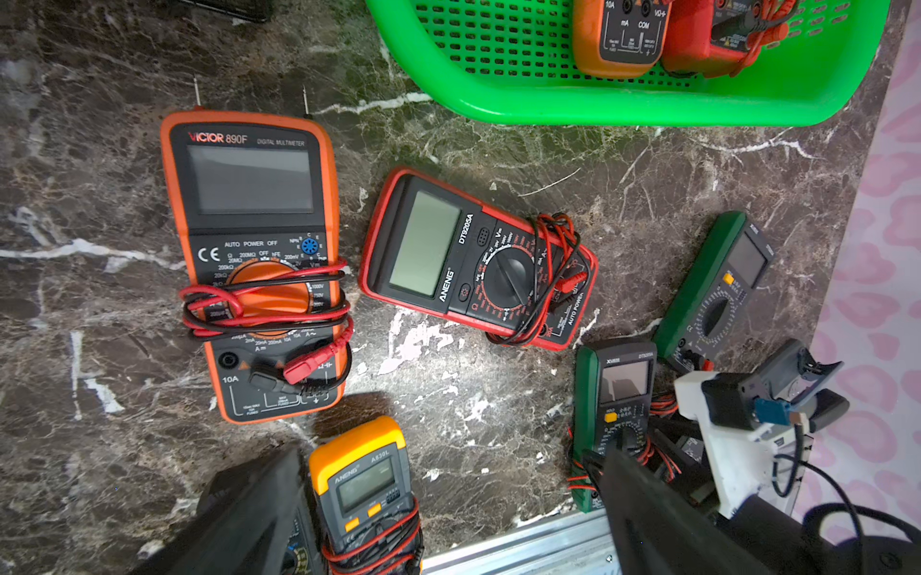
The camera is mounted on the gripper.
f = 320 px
**Question:** Which way, left or right, should a helper shove the orange multimeter at (247, 166), as seen by the camera, so the gap between it and the gripper grows?
**Answer:** left

**Question:** When handing tools across in bottom-to-top image order, which of the yellow ANENG meter or the red multimeter at (452, 260) passes over last?
**Answer:** the red multimeter

**Question:** Which side of the image centre has room free of the black multimeter at (615, 366), right or left?
**Answer:** left

**Question:** In the camera image, which way does the gripper travel when it goes straight from the black multimeter at (615, 366) over to the yellow ANENG meter: right or left?
**Answer:** left

**Question:** Which has less clearance from the photo's top edge, the yellow ANENG meter or the black multimeter at (615, 366)?
**Answer:** the black multimeter

**Question:** If a pan meant to centre the orange multimeter at (247, 166) went the wrong way, which edge of the view would the orange multimeter at (247, 166) drift toward, right or left?
**Answer:** left

